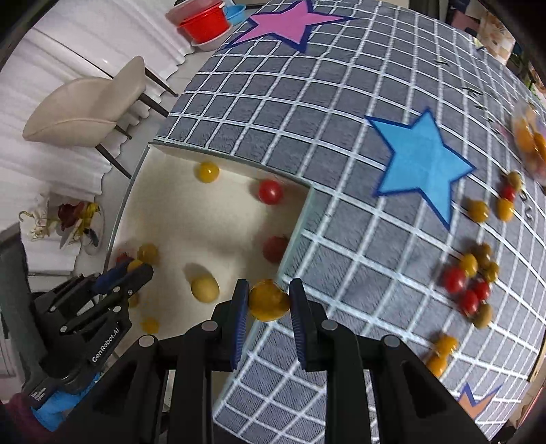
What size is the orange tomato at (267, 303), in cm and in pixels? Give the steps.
Actual size ~ 2.3 cm
Edges: (251, 287), (281, 317)
Size in the image = sqrt((281 - 251)**2 + (317 - 287)**2) = 42 px
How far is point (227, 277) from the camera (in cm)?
19.2
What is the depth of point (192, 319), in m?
0.20
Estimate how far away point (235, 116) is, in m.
0.22
